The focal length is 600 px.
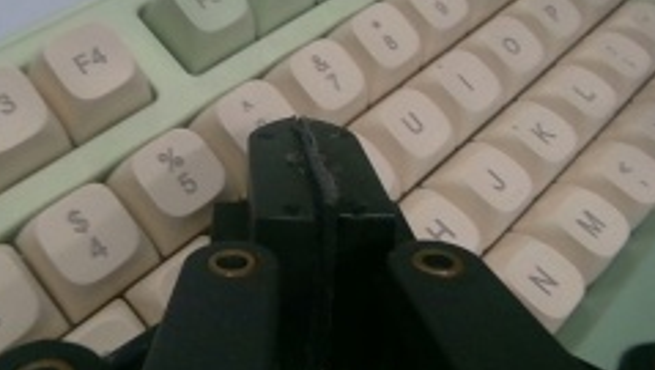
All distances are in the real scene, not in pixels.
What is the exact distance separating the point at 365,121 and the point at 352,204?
0.048 m

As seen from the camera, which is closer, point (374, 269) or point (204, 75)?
point (374, 269)

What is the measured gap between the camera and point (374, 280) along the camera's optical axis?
0.257 feet

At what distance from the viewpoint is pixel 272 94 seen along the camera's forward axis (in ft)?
0.375

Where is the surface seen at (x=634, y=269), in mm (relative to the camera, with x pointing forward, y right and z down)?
(131, 61, 17)

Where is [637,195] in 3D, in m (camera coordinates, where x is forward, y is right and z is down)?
(0.136, 0.064, 0.002)

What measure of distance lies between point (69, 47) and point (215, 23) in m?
0.029

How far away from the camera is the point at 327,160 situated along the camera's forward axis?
0.287 feet

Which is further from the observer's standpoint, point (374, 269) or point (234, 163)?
point (234, 163)

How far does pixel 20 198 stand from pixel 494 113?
10.2 cm

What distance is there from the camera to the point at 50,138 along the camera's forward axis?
9.8 cm

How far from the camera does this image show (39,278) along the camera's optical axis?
8.8 centimetres

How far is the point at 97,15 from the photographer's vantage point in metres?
0.117

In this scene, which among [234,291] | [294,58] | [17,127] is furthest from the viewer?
[294,58]

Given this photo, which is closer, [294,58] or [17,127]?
[17,127]

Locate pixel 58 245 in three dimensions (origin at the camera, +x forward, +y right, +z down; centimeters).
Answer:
(8.9, -4.2, 1.0)

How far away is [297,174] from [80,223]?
3.7 centimetres

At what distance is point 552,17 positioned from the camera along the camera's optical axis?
0.155 m

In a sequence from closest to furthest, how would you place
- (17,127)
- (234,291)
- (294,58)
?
1. (234,291)
2. (17,127)
3. (294,58)

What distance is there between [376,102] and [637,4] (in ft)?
0.287

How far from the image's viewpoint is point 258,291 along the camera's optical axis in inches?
2.54

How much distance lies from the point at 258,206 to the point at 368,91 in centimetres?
5.8

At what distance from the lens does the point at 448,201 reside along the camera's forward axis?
121 mm
